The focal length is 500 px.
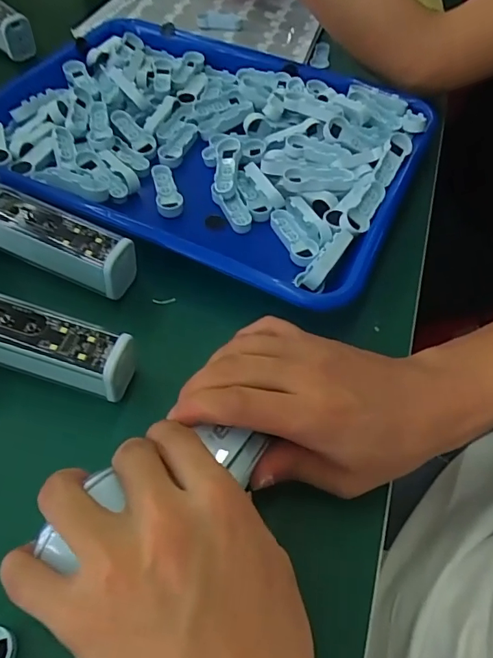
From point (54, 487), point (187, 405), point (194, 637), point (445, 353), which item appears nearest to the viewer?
point (194, 637)

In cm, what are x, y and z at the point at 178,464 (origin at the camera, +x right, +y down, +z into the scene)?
(-2.7, 5.3, 19.2)

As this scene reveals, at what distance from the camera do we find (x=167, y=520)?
0.17 meters

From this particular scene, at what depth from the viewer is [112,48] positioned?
0.44 meters

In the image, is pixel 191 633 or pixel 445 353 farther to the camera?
pixel 445 353

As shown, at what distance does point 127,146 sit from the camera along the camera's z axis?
0.39 meters

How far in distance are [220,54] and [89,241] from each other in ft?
0.82

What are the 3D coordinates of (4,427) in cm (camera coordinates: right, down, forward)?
(-14.4, 5.9, 29.5)

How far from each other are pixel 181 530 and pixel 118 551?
0.072ft

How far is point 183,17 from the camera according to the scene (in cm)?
49.3

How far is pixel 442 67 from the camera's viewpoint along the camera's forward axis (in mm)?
449

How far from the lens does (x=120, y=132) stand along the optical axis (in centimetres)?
39.1

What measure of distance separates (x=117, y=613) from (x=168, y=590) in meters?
0.02

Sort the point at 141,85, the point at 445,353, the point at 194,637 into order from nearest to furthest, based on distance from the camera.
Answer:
the point at 194,637 < the point at 445,353 < the point at 141,85

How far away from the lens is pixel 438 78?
449 mm

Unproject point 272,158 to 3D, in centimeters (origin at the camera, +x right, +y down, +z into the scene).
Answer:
(1.9, -12.8, 37.3)

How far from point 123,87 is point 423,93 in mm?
259

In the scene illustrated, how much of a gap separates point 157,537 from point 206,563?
1.8 centimetres

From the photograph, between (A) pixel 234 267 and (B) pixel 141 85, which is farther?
(B) pixel 141 85

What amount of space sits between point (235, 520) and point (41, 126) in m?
0.34

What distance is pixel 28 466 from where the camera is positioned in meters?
0.30

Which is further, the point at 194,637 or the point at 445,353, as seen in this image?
the point at 445,353

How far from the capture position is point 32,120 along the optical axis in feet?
1.27
